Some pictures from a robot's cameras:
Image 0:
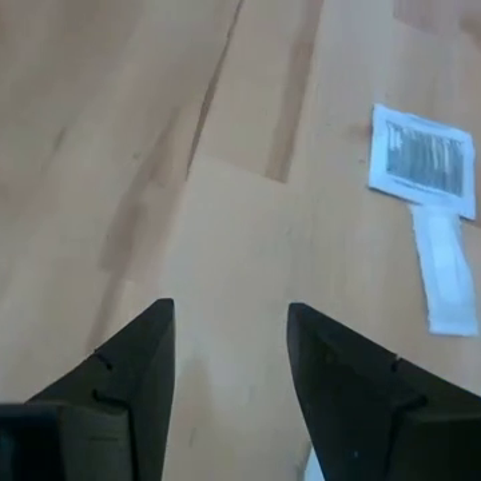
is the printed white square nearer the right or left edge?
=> right
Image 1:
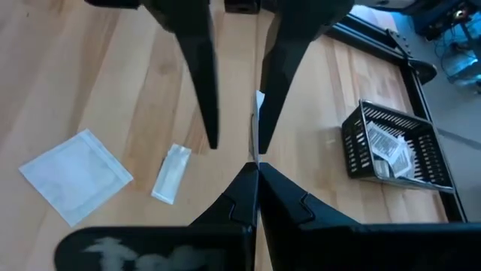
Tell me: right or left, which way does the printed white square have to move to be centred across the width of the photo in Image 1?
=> right
